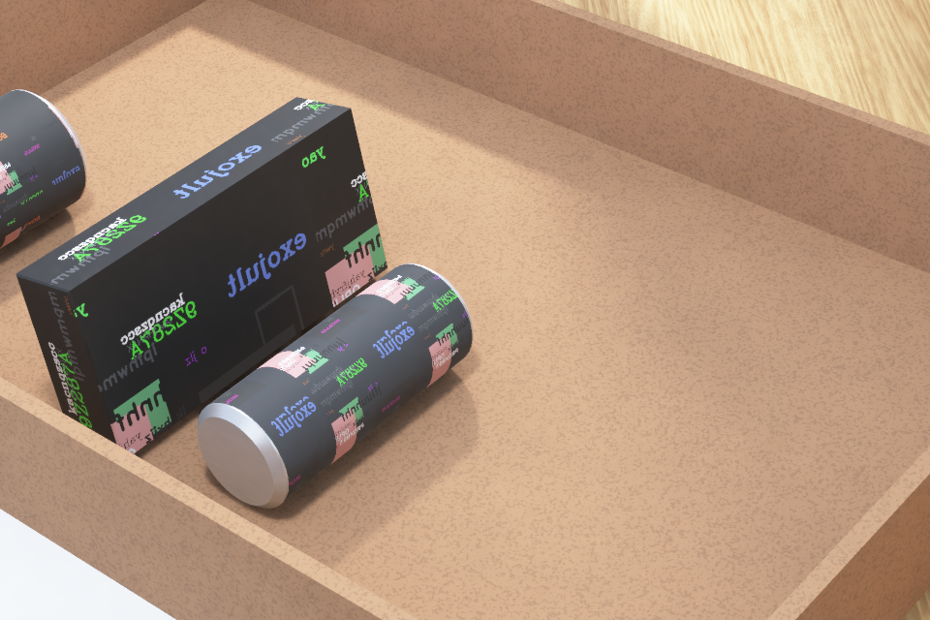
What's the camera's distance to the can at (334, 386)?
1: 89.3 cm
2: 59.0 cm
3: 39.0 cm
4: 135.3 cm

1

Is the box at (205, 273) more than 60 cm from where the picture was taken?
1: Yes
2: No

1

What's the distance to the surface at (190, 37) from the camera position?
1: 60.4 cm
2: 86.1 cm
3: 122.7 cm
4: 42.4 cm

3

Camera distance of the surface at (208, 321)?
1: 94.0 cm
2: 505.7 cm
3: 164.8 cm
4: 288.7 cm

1

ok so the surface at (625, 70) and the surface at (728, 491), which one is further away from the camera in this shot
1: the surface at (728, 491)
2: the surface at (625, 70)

2

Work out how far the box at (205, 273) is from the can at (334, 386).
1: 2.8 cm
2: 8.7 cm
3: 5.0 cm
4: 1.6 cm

2

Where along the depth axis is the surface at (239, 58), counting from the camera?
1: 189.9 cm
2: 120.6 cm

2

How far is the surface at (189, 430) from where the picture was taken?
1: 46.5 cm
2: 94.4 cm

2

